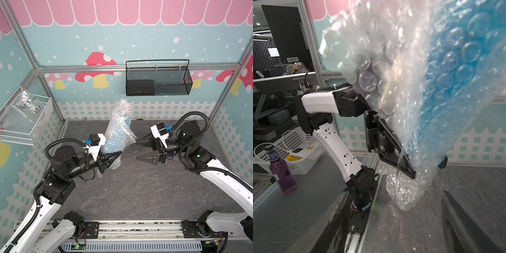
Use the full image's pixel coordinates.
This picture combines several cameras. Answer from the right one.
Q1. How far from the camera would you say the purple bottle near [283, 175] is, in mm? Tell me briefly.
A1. The distance between the lens and the purple bottle near [283, 175] is 580 millimetres.

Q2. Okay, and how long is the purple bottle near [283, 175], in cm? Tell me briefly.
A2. The maximum extent of the purple bottle near [283, 175] is roughly 21.1 centimetres.

